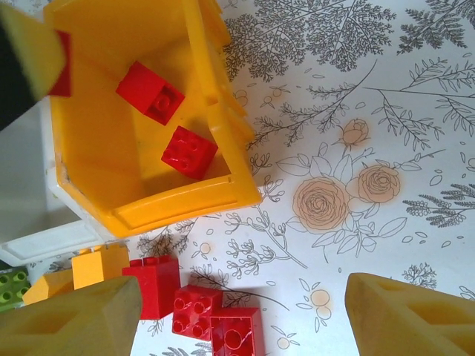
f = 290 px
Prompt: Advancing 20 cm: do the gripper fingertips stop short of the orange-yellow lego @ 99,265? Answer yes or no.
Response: no

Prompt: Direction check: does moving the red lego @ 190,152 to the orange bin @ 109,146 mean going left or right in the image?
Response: left

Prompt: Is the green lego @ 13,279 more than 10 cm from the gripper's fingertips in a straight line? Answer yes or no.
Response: yes

